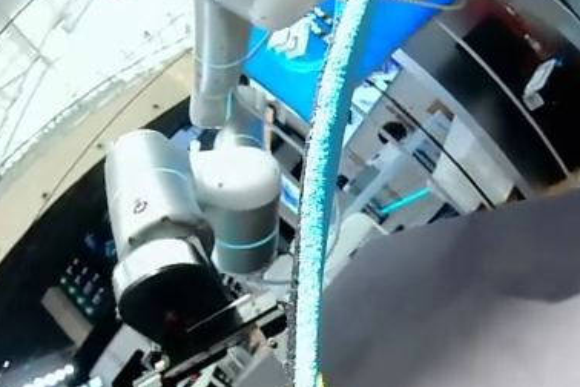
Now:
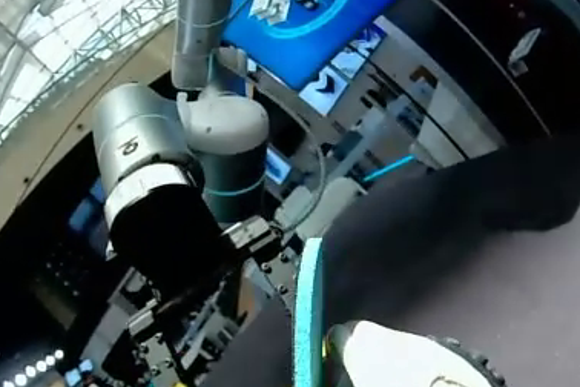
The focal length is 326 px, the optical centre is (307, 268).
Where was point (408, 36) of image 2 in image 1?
[425, 69]
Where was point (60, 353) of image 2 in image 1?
[70, 369]
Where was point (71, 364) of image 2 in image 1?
[80, 380]
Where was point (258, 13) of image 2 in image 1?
[277, 46]
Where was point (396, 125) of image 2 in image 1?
[413, 160]
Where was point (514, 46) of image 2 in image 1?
[530, 79]
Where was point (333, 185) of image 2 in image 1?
[349, 221]
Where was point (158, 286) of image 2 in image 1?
[167, 351]
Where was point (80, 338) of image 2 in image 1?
[91, 355]
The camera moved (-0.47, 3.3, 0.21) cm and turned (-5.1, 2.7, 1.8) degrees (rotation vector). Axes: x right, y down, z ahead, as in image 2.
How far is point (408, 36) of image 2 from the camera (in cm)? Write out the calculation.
Match in image 1: (425, 69)
Lens distortion: too large to triangulate
Depth by eye ≈ 138.3 cm
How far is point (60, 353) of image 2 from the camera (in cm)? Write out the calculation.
Match in image 1: (70, 369)
Lens distortion: too large to triangulate
Depth by eye ≈ 434.4 cm
